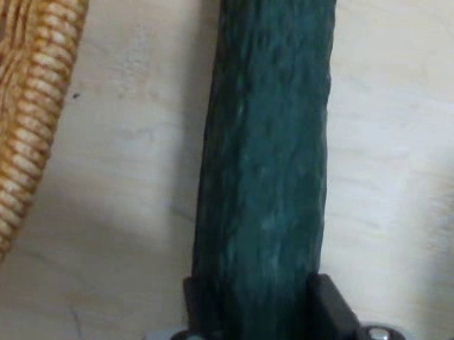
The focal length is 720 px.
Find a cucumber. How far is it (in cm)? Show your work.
Pixel: (269, 176)
Opposite edges: (200, 182), (326, 189)
Size in pixels = √((326 - 200)² + (189 - 182)²) = 126 px
Real size ≈ 3.4 cm
Depth = focal length · real size / size in pixels = 720 · 3.4 / 126 = 19.4 cm
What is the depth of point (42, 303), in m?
0.230
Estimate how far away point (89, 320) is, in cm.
23.0
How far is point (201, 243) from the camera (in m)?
0.198
